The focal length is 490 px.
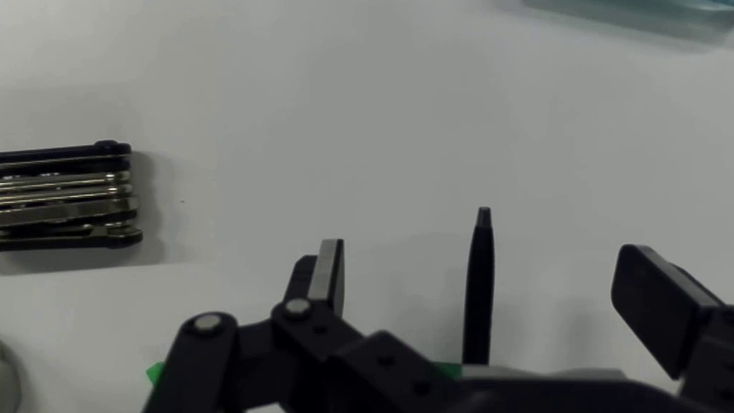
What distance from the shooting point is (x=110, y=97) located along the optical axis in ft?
0.724

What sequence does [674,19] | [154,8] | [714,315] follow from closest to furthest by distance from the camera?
[714,315] → [674,19] → [154,8]

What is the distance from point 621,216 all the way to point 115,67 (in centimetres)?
22.7

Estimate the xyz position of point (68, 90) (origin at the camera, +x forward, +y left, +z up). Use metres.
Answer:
(0.222, 0.133, 0.052)

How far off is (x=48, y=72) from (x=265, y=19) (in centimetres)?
10.2

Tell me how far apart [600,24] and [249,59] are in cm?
14.5

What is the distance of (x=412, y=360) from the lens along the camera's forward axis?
9.1cm

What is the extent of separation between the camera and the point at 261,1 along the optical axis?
0.209 metres

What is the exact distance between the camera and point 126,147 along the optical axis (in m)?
0.210

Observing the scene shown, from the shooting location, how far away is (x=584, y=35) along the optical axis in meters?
0.197

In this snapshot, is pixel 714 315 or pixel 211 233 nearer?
pixel 714 315

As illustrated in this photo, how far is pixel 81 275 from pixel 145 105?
8.5 cm

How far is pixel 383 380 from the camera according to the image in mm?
86

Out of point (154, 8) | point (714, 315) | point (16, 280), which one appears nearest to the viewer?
point (714, 315)

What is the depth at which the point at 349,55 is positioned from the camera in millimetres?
208

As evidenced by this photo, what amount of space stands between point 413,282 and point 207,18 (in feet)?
0.474

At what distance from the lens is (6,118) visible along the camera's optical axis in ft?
0.744

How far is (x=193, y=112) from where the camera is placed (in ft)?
0.714

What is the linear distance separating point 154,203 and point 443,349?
0.145 metres

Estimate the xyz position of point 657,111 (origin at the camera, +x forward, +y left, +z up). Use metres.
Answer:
(0.198, -0.117, 0.038)

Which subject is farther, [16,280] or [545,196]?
[16,280]

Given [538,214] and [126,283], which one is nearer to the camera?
[538,214]

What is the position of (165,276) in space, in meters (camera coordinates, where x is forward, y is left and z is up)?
(0.228, 0.092, -0.032)
